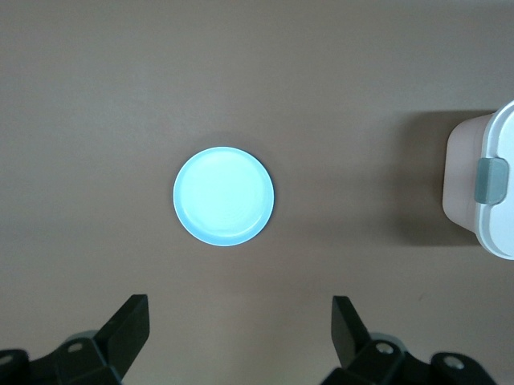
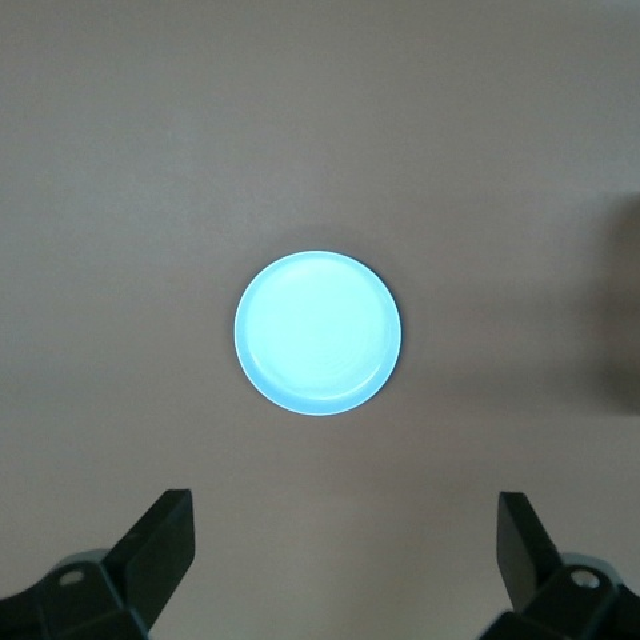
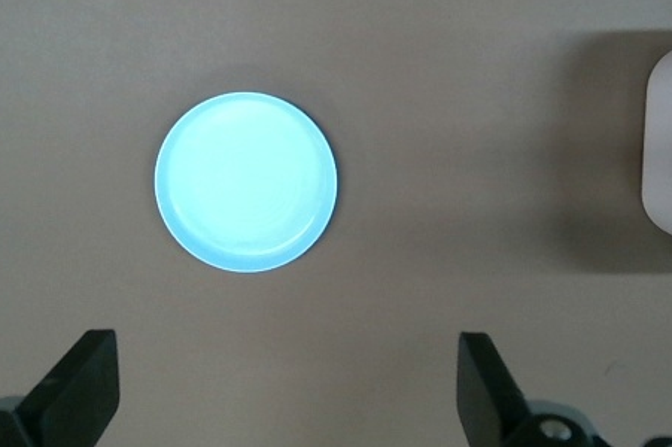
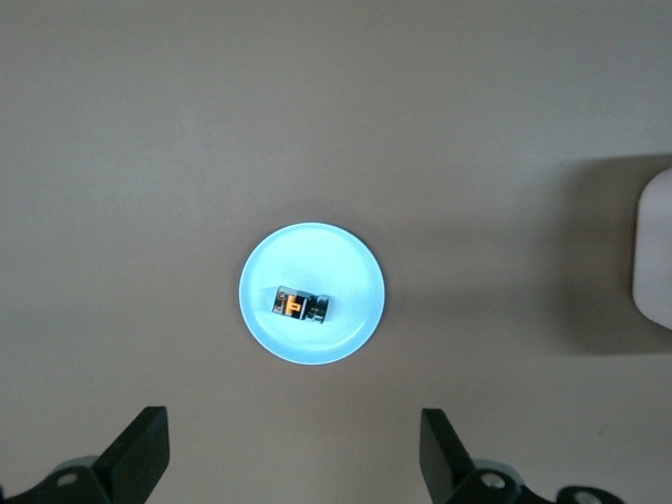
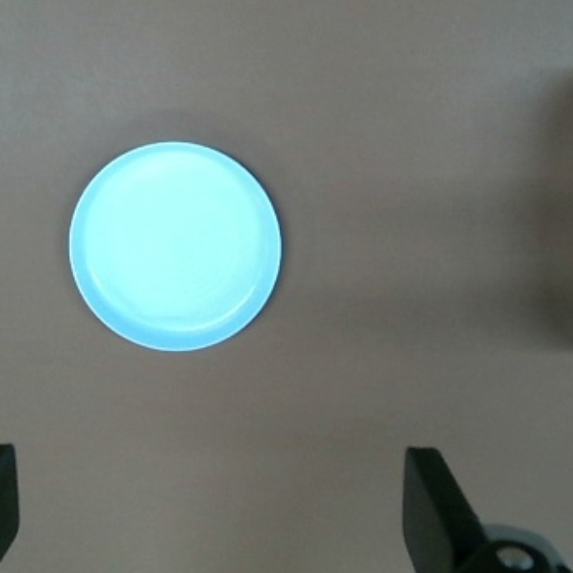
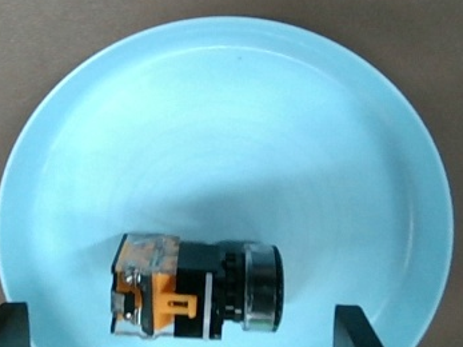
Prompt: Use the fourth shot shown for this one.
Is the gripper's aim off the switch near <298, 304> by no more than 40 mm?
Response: Yes

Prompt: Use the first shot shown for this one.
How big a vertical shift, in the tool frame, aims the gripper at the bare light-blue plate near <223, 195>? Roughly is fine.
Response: Up by 26 mm

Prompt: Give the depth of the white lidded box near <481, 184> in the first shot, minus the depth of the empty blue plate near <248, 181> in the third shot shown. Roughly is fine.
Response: -162 mm

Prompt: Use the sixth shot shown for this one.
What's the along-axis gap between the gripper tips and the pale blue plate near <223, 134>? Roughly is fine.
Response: Around 56 mm

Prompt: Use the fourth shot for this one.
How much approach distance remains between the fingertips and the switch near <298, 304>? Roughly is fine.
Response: Around 368 mm

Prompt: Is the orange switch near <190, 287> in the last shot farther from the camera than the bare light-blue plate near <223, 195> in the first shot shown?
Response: No

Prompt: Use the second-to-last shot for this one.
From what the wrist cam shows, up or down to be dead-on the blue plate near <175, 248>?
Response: Up

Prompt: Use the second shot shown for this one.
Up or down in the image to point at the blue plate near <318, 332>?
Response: Up

